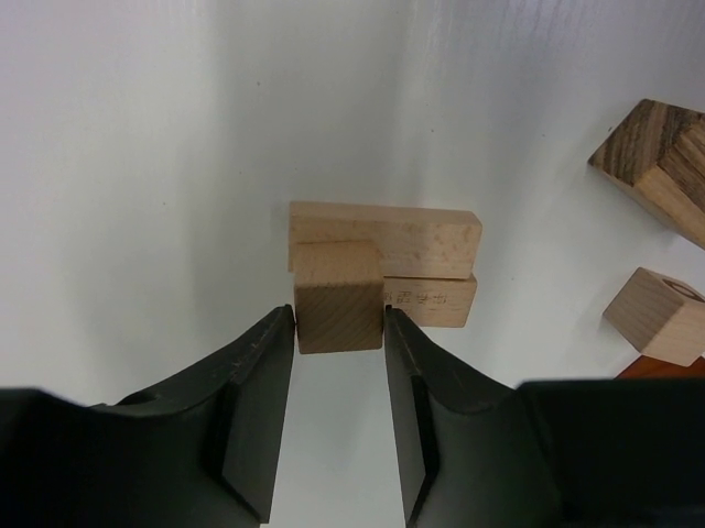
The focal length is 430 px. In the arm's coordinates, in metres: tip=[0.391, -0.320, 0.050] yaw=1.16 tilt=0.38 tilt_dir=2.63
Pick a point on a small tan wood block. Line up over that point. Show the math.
Small tan wood block: at (338, 281)
Where the gripper would land: (337, 318)
Offset right in the image: about 0.001 m
Offset up in the image: about 0.017 m
Image right, in the arm's axes = (cos(yaw), sin(yaw)) = (cos(1.16), sin(1.16)) = (0.399, 0.917)
Image up, in the arm's axes = (-sin(yaw), cos(yaw)) = (-0.917, 0.399)
Move = offset right * image right + offset up * image up = 0.001 * (0.399, 0.917) + 0.017 * (-0.917, 0.399) = (-0.015, 0.008) m
Goal = tip + move = (0.391, -0.320) + (-0.015, 0.008) = (0.376, -0.312) m
Distance to move = sqrt((-0.015)^2 + 0.008^2) = 0.017 m
Lined up before the move (within 0.02 m)? 0.017 < 0.02, so yes
